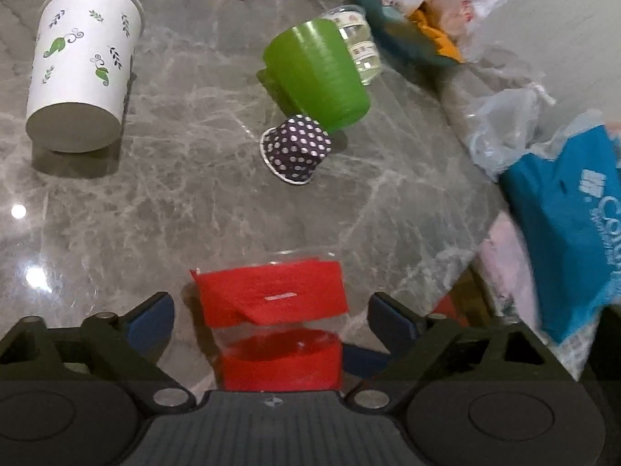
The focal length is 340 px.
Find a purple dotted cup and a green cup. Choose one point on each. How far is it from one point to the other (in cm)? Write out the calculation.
Purple dotted cup: at (296, 150), depth: about 22.6 cm
Green cup: at (318, 75), depth: about 24.1 cm
Offset across the image: about 6.5 cm
Depth offset = 24.1 - 22.6 = 1.5 cm
Distance = sqrt(offset across the image^2 + depth offset^2) = sqrt(6.5^2 + 1.5^2) = 6.7 cm
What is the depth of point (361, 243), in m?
0.263
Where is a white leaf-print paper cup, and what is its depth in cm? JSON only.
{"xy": [81, 66], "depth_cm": 12.9}
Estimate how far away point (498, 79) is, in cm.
50.8
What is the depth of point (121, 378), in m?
0.064
